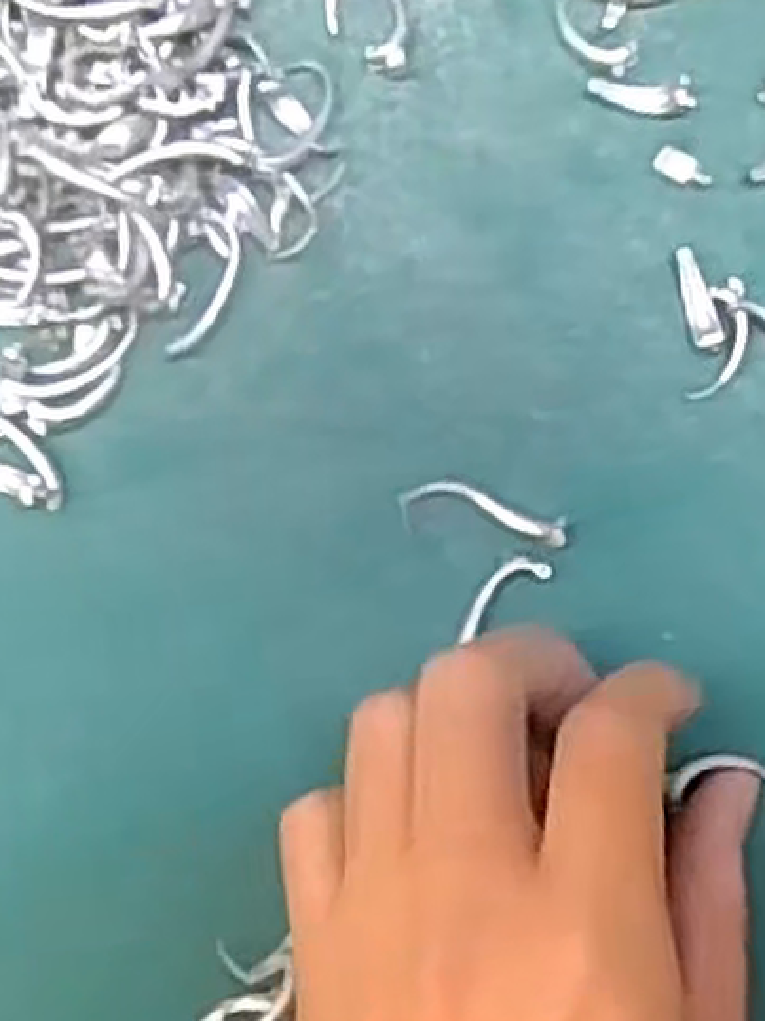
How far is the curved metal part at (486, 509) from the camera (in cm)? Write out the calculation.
Edges: (397, 496), (567, 532)
Actual size ≈ 3.3 cm
Size in pixels = √((567 - 397)² + (532 - 496)²) = 174 px
Focal length ≈ 1510 px
Distance from the camera = focal length · actual size / size in pixels = 1510 · 3.3 / 174 = 28.6 cm
